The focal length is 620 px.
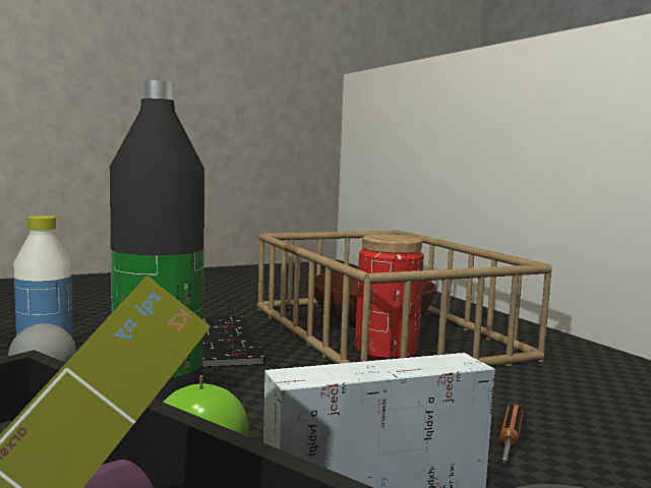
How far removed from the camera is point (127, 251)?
1.813 feet

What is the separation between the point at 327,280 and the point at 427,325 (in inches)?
9.81

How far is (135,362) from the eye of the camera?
280 mm

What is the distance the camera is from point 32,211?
2.627 m

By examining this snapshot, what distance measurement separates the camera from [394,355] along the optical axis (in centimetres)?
76.6

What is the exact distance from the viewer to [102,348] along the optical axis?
0.276m

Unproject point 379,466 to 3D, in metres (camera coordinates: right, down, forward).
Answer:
(0.038, 0.157, 0.442)

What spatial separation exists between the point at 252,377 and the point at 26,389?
25.1 cm

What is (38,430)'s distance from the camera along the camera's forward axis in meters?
0.252

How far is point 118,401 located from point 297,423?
0.168 meters

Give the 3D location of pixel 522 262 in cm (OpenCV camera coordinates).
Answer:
(25.2, 2.4, 81.5)

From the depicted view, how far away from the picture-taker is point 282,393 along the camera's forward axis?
0.406 metres

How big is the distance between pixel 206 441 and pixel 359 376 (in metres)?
0.114

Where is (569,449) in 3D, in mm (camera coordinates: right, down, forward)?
(212, 180, 556)

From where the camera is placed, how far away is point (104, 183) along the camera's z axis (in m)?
2.791

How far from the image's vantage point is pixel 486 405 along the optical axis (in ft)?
1.537

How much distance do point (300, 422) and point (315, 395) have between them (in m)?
0.020
